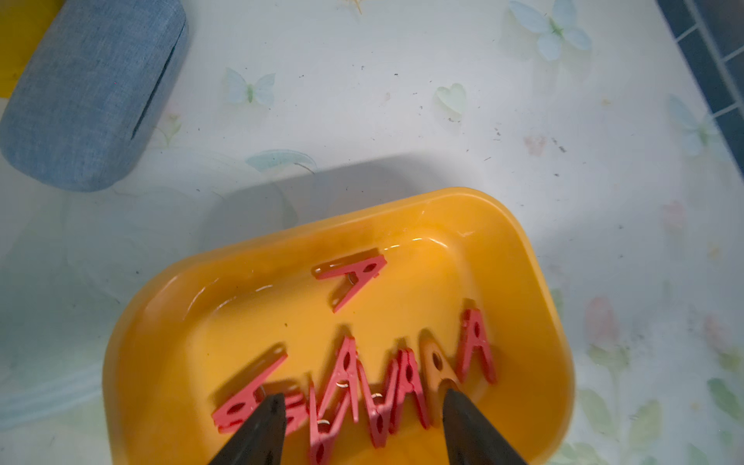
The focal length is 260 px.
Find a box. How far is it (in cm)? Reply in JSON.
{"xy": [523, 248], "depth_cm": 16.8}
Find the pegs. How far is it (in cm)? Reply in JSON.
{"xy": [347, 361], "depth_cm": 19.4}
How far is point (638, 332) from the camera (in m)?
0.269
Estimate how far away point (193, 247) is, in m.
0.192
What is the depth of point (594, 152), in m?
0.300
